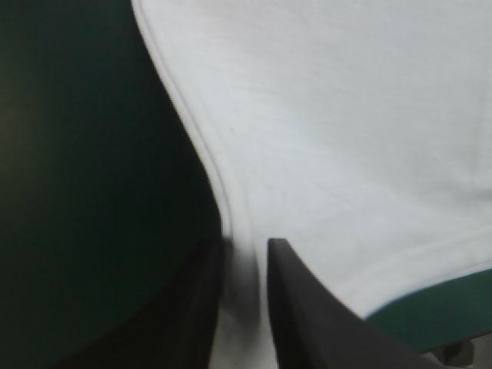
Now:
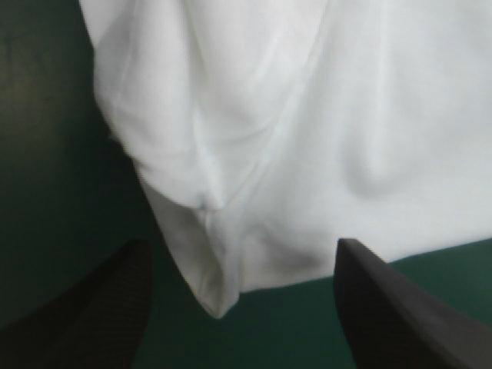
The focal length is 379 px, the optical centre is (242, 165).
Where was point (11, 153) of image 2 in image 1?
[15, 22]
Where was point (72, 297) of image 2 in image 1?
on the gripper
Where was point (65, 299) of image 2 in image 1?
on the gripper
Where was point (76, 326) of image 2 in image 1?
on the gripper
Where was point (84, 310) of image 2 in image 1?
on the gripper
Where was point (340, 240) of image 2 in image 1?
on the gripper
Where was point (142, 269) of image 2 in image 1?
on the gripper
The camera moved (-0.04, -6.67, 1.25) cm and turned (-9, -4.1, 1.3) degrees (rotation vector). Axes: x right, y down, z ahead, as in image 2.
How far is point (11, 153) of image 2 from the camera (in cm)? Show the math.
In image 1: (15, 22)
Lens distortion: small
With the camera's turn undone = (15, 22) rotated by (9, 4.1, -1.3) degrees = (32, -38)
Shift in y = -38 - 153 = -191 px
Pixels from centre = -38 - 165 = -203 px
Depth = (focal length * move down - pixels from centre * move ahead) / shift = (379 * (-6.67) - (-203) * 1.25) / (-191) = (-2527.93 - (-253.75)) / (-191) = -2274.18 / (-191) = 11.9 cm
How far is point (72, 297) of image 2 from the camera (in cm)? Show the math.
In image 1: it moves with the camera, so can't triangulate
Estimated depth ~ 8.2 cm
